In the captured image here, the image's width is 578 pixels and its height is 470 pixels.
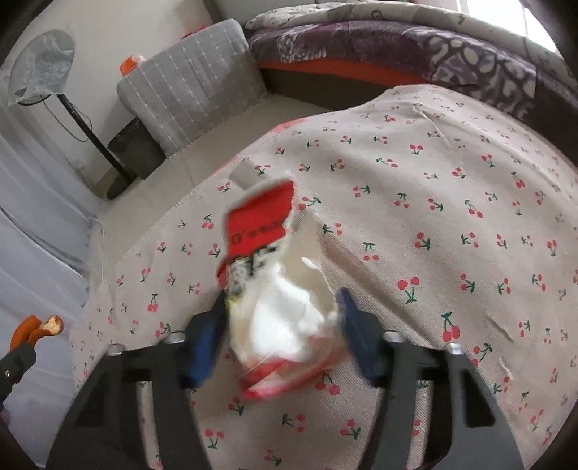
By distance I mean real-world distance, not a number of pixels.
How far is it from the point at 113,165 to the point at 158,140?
1.446ft

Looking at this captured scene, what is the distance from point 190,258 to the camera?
0.176m

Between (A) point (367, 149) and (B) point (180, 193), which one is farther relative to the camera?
(B) point (180, 193)

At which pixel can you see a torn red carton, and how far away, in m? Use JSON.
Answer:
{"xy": [269, 289], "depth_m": 0.082}

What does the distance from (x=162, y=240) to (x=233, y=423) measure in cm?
17.6

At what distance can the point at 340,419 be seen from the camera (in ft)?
0.283

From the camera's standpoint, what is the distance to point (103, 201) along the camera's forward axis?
1.048m

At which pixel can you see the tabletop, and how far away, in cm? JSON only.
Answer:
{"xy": [452, 203], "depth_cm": 12.5}

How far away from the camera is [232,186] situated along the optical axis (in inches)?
8.20

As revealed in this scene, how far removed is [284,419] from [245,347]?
6.5cm

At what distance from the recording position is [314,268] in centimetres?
9.2

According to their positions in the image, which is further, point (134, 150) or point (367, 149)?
point (134, 150)

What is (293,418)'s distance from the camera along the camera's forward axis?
0.093m

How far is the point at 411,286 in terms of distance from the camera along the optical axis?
0.366 ft

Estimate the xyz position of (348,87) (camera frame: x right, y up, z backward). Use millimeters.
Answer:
(193, 459, -540)

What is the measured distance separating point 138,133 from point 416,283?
3.848ft

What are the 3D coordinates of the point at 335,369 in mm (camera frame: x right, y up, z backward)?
(27, -70, -103)

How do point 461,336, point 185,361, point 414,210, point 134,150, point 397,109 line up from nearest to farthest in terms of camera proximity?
point 185,361, point 461,336, point 414,210, point 397,109, point 134,150

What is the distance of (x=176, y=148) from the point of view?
978mm
